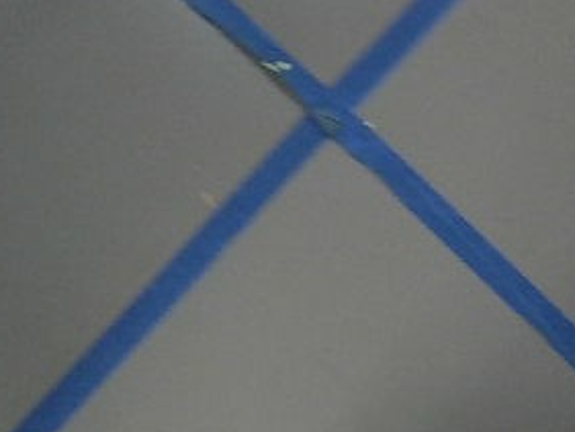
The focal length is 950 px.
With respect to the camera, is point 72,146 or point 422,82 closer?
point 72,146

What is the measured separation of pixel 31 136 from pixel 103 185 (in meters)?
0.025

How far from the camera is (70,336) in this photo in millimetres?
270

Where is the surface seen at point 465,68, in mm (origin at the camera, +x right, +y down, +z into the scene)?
(53, -44, 300)

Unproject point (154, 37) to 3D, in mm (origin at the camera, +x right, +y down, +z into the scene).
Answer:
(-39, -52, 282)

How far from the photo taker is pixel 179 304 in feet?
0.910

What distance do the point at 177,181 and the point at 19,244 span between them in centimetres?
5.0

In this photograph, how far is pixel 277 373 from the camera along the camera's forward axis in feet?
0.924

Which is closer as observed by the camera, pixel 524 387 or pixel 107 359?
pixel 107 359

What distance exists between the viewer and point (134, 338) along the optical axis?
274 mm

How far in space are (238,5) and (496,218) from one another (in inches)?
3.96

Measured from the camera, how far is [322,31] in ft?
0.958

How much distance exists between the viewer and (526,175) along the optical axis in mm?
301

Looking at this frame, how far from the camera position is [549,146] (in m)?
0.303

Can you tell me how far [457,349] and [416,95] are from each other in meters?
0.077

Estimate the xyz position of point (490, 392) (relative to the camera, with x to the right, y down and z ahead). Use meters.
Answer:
(0.061, 0.054, 0.294)

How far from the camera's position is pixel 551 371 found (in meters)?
0.298

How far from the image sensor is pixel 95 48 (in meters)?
0.278

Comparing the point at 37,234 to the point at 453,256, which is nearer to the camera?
the point at 37,234

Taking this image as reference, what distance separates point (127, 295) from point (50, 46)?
7.6 cm

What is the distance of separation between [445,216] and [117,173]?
99mm
